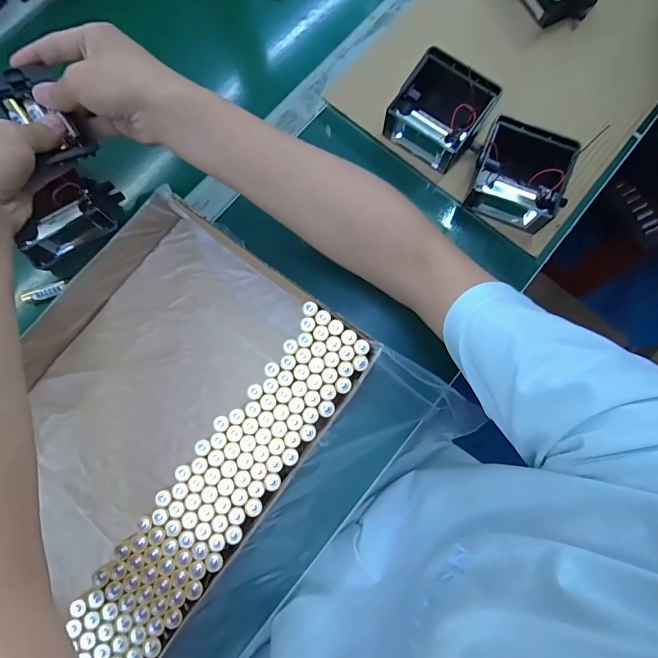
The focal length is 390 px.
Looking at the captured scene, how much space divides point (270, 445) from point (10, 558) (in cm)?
17.3

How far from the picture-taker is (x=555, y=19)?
1.544 feet

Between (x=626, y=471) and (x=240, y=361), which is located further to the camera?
(x=240, y=361)

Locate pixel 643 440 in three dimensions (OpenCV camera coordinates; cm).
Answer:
(16.4, 5.8, 20.0)

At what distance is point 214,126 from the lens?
0.329 metres

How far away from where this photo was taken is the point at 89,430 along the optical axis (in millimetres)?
379

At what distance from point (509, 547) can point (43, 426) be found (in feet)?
1.334

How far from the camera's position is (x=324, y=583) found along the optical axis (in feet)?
1.254

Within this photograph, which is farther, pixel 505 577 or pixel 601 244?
pixel 601 244

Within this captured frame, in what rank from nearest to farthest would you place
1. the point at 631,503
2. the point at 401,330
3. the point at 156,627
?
the point at 631,503 < the point at 156,627 < the point at 401,330

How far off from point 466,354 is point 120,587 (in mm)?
323

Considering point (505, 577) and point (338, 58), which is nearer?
point (505, 577)

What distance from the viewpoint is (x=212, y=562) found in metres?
0.314

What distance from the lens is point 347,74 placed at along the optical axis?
0.475 metres

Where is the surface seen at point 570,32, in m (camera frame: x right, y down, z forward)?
(0.290, -0.356, 0.465)

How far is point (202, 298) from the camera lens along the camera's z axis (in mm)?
398

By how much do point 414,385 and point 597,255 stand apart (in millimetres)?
877

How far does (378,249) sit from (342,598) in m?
0.316

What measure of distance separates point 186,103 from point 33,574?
0.351m

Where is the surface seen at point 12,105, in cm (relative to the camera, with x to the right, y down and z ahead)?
(-26.1, -18.5, 33.3)

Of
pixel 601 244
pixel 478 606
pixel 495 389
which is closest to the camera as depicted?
pixel 478 606

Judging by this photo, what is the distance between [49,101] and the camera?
33.7 centimetres

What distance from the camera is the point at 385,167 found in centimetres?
43.9
